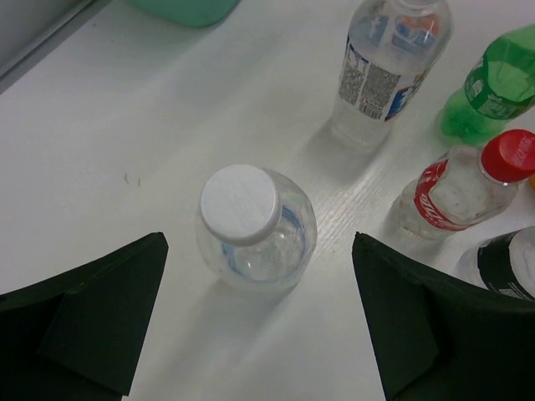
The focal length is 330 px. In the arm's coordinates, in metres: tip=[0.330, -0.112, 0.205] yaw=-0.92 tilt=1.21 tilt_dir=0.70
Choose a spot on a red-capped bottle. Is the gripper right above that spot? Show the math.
Red-capped bottle: at (471, 185)
Spot straight below the gripper: (255, 241)
Offset right in the image ≈ 0.136 m
Offset up in the image ≈ 0.050 m
Image right, in the arm's axes = (cos(yaw), sin(yaw)) = (cos(-0.92), sin(-0.92)) = (0.606, -0.796)
Image up, in the arm's axes = (-sin(yaw), cos(yaw)) = (0.796, 0.606)
Move = offset right × image right + offset up × image up = 0.136 × (0.606, -0.796) + 0.050 × (0.796, 0.606) = (0.122, -0.078) m
New position = tip + move = (0.330, -0.112) + (0.122, -0.078) = (0.452, -0.190) m
Distance to move = √(0.122² + (-0.078)²) = 0.145 m
Lined up (within 0.02 m)? 0.145 ≥ 0.02, so no
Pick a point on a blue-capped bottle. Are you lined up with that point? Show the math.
Blue-capped bottle: at (398, 38)
Spot straight below the gripper: (255, 241)
Offset right in the image ≈ 0.090 m
Offset up in the image ≈ 0.143 m
Image right, in the arm's axes = (cos(yaw), sin(yaw)) = (cos(-0.92), sin(-0.92)) = (0.606, -0.796)
Image up, in the arm's axes = (-sin(yaw), cos(yaw)) = (0.796, 0.606)
Move = offset right × image right + offset up × image up = 0.090 × (0.606, -0.796) + 0.143 × (0.796, 0.606) = (0.168, 0.015) m
New position = tip + move = (0.330, -0.112) + (0.168, 0.015) = (0.498, -0.097) m
Distance to move = √(0.168² + 0.015²) = 0.169 m
Lined up (within 0.02 m)? 0.169 ≥ 0.02, so no
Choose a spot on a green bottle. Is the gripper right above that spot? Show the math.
Green bottle: at (496, 92)
Spot straight below the gripper: (255, 241)
Offset right in the image ≈ 0.185 m
Offset up in the image ≈ 0.141 m
Image right, in the arm's axes = (cos(yaw), sin(yaw)) = (cos(-0.92), sin(-0.92)) = (0.606, -0.796)
Image up, in the arm's axes = (-sin(yaw), cos(yaw)) = (0.796, 0.606)
Move = offset right × image right + offset up × image up = 0.185 × (0.606, -0.796) + 0.141 × (0.796, 0.606) = (0.224, -0.062) m
New position = tip + move = (0.330, -0.112) + (0.224, -0.062) = (0.554, -0.174) m
Distance to move = √(0.224² + (-0.062)²) = 0.232 m
Lined up (within 0.02 m)? 0.232 ≥ 0.02, so no
